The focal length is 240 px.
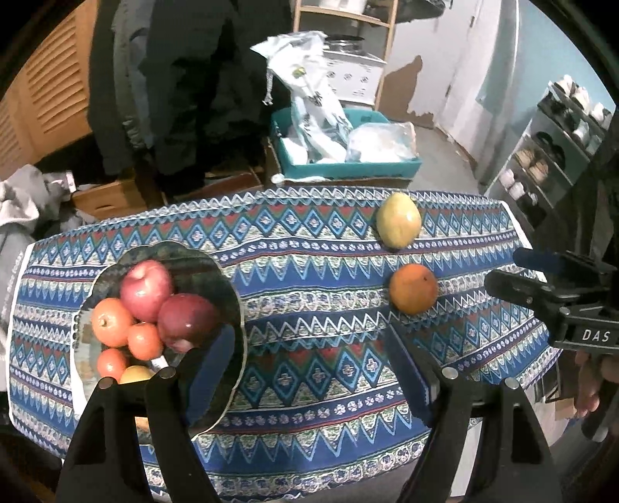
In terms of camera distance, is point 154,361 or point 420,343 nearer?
point 154,361

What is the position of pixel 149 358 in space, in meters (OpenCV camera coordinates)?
(-0.178, 0.109, 0.208)

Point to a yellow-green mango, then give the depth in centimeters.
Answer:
(399, 224), 30.7 centimeters

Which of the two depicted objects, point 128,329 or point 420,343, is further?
point 420,343

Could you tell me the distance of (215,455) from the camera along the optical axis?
173 mm

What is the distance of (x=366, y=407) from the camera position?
8.57 inches

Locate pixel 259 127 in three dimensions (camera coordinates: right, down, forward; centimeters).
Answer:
(-11.9, -32.8, 51.0)

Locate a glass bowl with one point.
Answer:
[237, 310]

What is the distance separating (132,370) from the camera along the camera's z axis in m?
0.181

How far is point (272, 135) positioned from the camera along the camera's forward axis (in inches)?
20.19

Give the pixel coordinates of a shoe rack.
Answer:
(549, 155)

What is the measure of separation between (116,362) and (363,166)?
55.2 cm

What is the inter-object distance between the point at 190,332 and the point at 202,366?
0.471 ft

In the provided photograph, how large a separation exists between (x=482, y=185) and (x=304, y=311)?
1.574 meters

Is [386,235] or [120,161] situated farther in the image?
[120,161]

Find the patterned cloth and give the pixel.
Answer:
[310, 271]

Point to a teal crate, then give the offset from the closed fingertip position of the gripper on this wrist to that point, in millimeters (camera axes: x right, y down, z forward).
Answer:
[348, 168], offset (88, -233, 348)

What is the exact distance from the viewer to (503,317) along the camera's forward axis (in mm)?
305

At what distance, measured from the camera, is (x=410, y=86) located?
122.4 centimetres

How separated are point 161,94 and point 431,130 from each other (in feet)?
6.219

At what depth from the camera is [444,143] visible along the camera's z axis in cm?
141.7

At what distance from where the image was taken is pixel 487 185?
1156mm
